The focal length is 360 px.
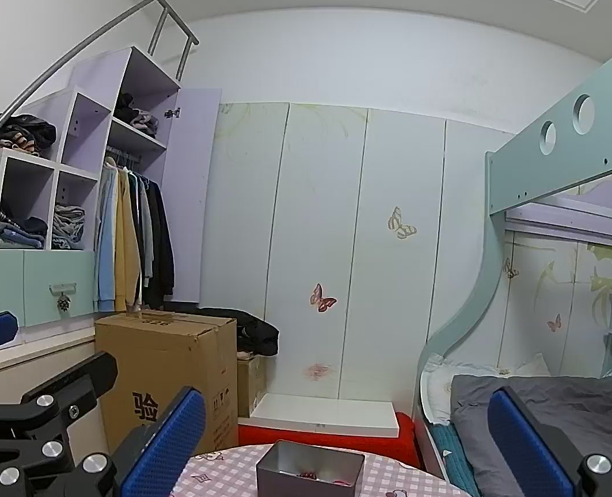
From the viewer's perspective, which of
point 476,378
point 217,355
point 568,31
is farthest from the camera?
point 568,31

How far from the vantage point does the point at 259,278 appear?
1.703 metres

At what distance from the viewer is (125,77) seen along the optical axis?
148.5 cm

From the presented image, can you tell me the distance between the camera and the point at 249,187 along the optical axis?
1.732 metres

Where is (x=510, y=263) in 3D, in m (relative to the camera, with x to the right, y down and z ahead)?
(0.988, 0.055, 1.526)

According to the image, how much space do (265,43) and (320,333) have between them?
1.626 metres

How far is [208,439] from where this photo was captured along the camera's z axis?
99.6cm

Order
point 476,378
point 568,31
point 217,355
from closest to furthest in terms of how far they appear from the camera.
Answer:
point 217,355
point 476,378
point 568,31

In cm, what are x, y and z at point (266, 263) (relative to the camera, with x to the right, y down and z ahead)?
(-18.7, 7.1, 170.2)

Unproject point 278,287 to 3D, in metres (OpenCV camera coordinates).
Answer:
(-0.129, 0.183, 1.689)

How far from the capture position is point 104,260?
1.208m

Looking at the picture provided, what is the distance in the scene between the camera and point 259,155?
68.29 inches

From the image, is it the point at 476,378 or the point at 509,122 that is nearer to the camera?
the point at 476,378

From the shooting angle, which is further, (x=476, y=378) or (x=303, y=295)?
(x=303, y=295)

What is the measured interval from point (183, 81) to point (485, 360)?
2232mm

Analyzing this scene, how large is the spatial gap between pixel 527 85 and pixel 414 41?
2.245ft

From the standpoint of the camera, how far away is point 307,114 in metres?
1.719

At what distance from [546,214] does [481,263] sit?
0.438 meters

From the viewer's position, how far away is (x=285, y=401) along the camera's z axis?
1576 mm

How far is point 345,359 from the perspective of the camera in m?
1.629

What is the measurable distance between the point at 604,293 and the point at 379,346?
1.305 m

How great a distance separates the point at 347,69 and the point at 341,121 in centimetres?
32.9
